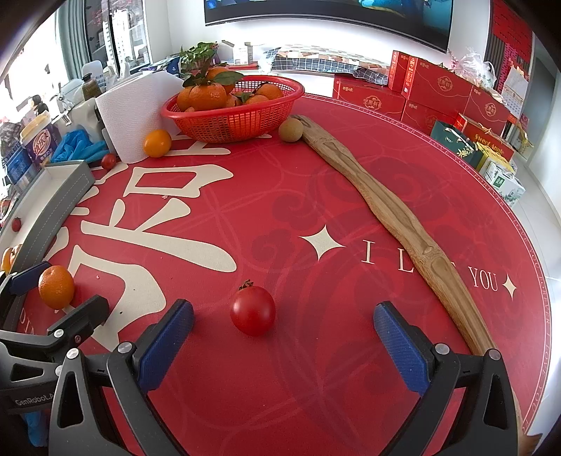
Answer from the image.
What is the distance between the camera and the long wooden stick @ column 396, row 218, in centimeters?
14.1
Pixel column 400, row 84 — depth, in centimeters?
90.5
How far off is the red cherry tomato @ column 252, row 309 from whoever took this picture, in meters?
0.094
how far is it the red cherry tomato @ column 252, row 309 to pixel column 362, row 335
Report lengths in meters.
0.060
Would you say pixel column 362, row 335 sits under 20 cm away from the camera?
Yes.
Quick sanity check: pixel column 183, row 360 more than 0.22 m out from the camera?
No.
